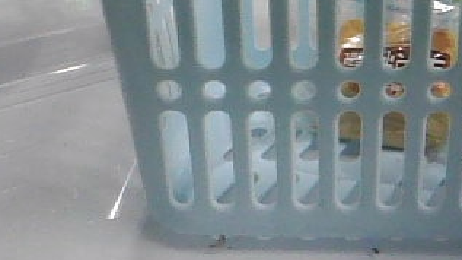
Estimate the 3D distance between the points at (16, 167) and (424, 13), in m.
0.266
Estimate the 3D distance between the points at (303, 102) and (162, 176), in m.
0.077
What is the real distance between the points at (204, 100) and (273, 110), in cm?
2.9
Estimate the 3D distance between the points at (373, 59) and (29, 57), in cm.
34.6
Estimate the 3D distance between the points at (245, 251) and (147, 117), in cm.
8.5
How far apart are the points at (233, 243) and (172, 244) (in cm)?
3.0
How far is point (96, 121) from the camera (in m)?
0.458
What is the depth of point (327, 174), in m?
0.322
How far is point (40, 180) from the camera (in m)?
0.400
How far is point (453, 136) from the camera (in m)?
0.312
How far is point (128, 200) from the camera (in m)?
0.383
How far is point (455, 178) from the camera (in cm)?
32.2
